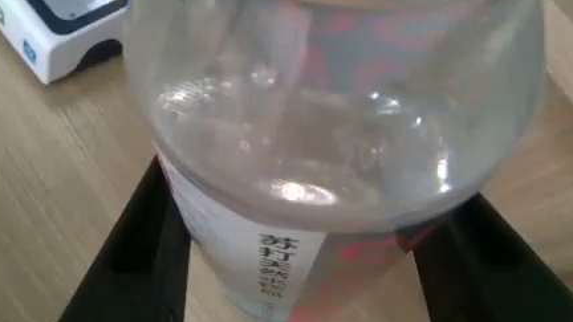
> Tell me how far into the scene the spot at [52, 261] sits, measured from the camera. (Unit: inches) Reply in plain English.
The range from the camera to the spot at [52, 261] is 12.6 in.
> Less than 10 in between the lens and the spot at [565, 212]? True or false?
false
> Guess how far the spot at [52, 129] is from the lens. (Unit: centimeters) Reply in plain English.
Measured from the camera, the spot at [52, 129] is 36.1 cm away.
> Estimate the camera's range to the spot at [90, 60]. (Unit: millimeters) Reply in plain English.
The camera is separated from the spot at [90, 60] by 384 mm.
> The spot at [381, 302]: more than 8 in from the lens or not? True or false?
true
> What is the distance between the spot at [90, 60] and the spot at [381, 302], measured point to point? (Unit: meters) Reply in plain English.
Between the spot at [90, 60] and the spot at [381, 302], the distance is 0.366 m.
